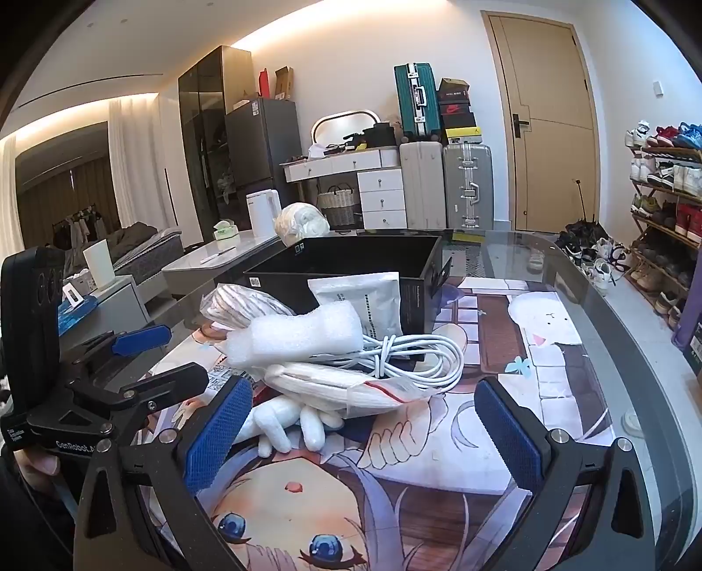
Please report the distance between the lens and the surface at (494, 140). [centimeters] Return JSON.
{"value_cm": 177.0}

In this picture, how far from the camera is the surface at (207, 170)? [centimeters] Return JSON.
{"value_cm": 231.3}

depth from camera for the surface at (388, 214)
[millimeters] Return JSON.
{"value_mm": 1989}

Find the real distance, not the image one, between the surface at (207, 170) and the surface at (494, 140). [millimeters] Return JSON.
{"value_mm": 2863}

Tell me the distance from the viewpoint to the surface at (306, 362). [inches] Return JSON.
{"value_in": 6.2}

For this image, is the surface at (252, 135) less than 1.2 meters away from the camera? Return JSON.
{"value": false}

